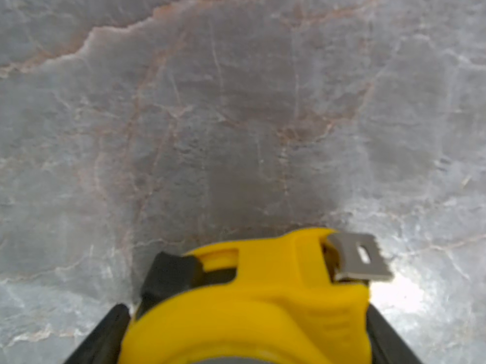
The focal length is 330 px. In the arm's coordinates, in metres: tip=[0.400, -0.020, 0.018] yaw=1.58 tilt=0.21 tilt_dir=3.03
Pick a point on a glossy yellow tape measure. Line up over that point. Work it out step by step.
Glossy yellow tape measure: pixel (245, 342)
Going straight down, the gripper lands at: (237, 325)
Error right in the picture ≈ 0.000 m
Error up in the picture ≈ 0.022 m, after correcting for the viewing angle (in raw pixels, the point is below the landing spot)
Picture right, in the arm's axes = (cos(yaw), sin(yaw)) = (cos(1.58), sin(1.58)) = (-0.009, 1.000)
Picture up, in the arm's axes = (-sin(yaw), cos(yaw)) = (-1.000, -0.009)
Move = error right * picture right + error up * picture up = 0.000 * (-0.009, 1.000) + 0.022 * (-1.000, -0.009) = (-0.022, 0.000) m
Target = tip + move = (0.400, -0.020) + (-0.022, 0.000) = (0.378, -0.020) m
Distance to move = sqrt((-0.022)^2 + 0.000^2) = 0.022 m
Lined up already (within 0.02 m)? 0.022 >= 0.02, so no
